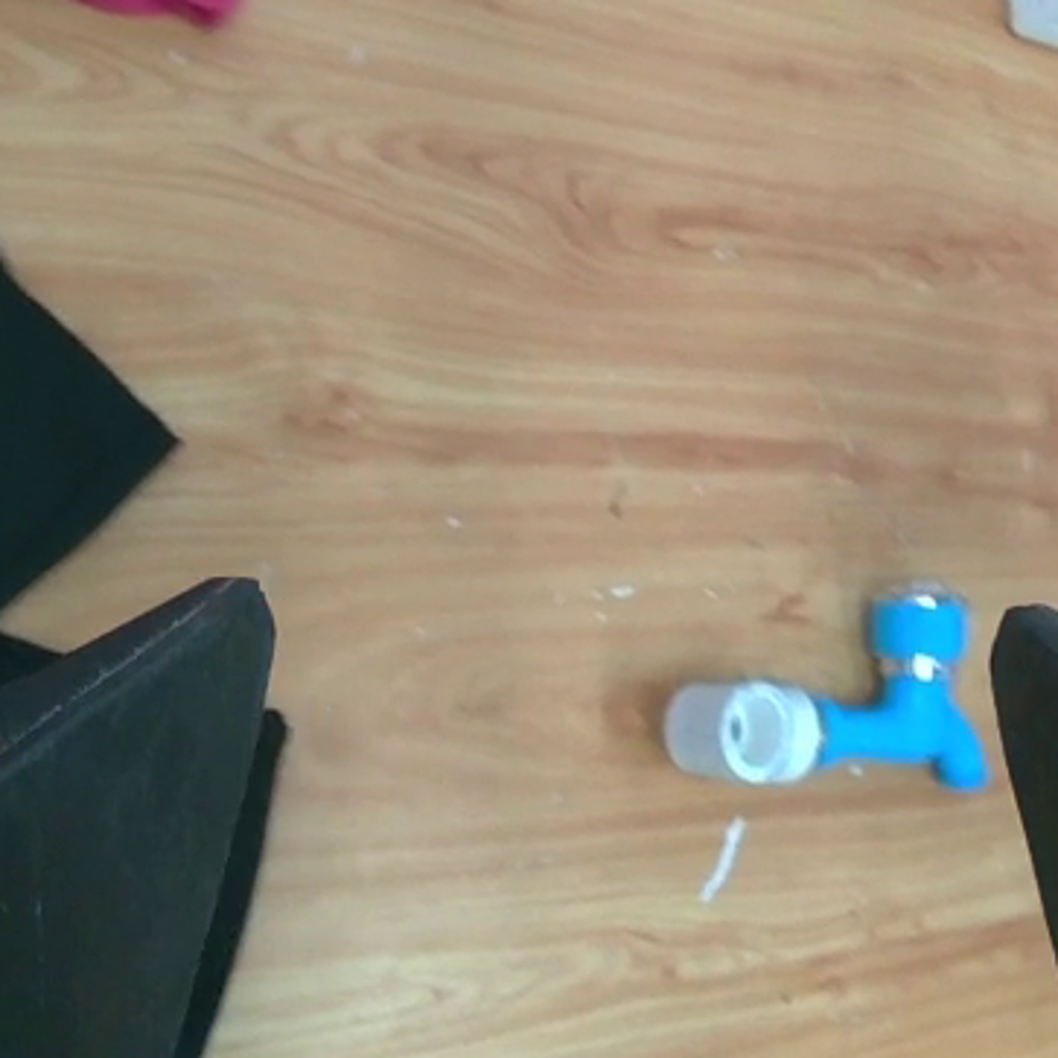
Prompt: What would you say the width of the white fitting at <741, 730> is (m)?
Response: Something like 0.034 metres.

